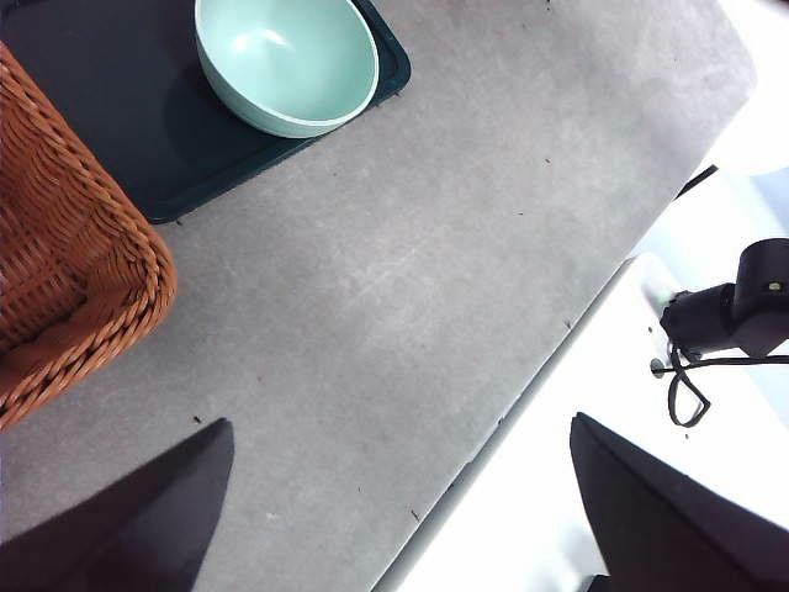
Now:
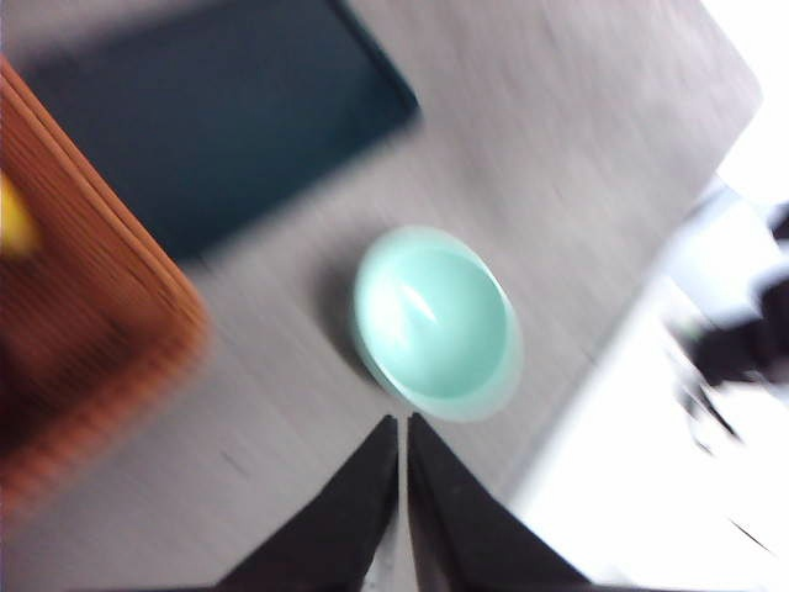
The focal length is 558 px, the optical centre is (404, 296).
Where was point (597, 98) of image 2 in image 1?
[593, 66]
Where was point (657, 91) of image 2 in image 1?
[654, 64]
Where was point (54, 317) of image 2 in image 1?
[9, 263]
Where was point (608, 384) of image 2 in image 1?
[587, 359]
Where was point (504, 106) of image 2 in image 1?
[499, 68]
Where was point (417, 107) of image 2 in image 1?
[408, 62]
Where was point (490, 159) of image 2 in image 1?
[481, 123]
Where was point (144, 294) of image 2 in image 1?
[107, 242]
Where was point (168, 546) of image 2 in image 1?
hidden
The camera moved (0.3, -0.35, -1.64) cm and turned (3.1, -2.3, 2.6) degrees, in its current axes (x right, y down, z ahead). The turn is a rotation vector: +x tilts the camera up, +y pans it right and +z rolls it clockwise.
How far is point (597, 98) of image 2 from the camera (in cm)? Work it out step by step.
In image 1: (593, 66)
Lens distortion: small
With the camera's turn undone = (593, 66) rotated by (-3.1, 2.3, -2.6) degrees = (604, 89)
Parallax in y = 89 - 98 = -9 px, too small to triangulate
Estimated depth ~ 63.2 cm
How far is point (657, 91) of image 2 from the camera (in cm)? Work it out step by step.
In image 1: (654, 64)
Lens distortion: small
With the camera's turn undone = (654, 64) rotated by (-3.1, 2.3, -2.6) degrees = (666, 83)
Parallax in x = 666 - 657 = 9 px, too small to triangulate
Estimated depth ~ 69.1 cm
